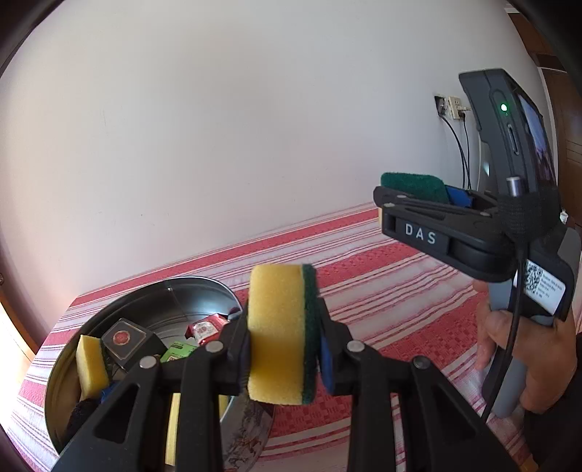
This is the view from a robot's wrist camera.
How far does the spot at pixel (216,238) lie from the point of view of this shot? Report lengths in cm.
53.8
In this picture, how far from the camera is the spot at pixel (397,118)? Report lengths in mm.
506
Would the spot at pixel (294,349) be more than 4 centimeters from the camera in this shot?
yes
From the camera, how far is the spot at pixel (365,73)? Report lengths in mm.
435
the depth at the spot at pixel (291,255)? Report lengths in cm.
42.7
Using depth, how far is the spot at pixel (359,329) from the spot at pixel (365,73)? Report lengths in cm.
61.4
